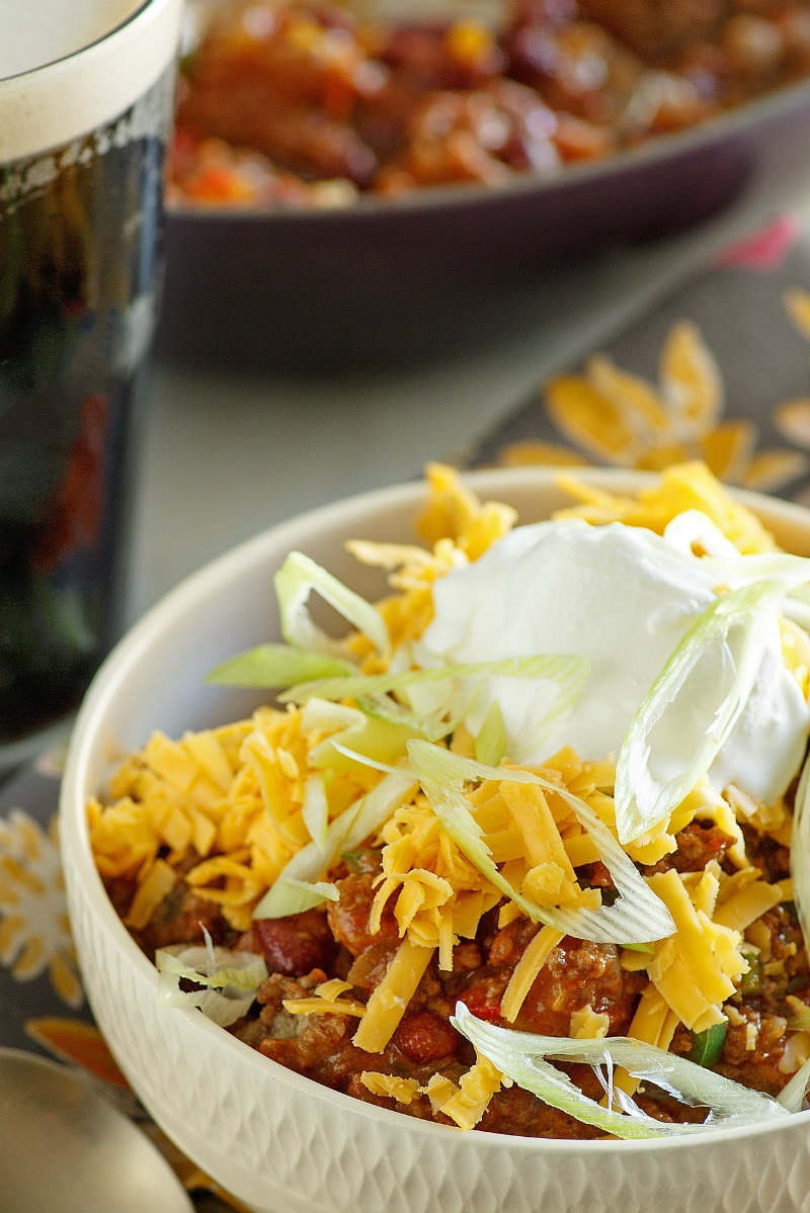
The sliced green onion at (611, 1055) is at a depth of 344 mm.
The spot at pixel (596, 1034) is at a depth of 348 mm.
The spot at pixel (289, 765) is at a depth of 379 mm.
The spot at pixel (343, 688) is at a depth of 393 mm.
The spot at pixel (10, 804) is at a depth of 463 mm.
